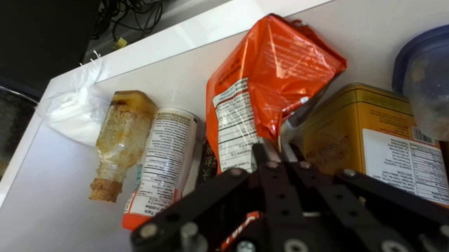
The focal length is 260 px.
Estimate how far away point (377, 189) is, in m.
0.110
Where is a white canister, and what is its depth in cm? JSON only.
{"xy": [163, 157], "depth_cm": 27.7}
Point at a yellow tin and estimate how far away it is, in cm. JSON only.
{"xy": [382, 118], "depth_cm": 20.1}
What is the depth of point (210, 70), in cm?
22.5
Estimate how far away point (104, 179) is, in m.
0.251
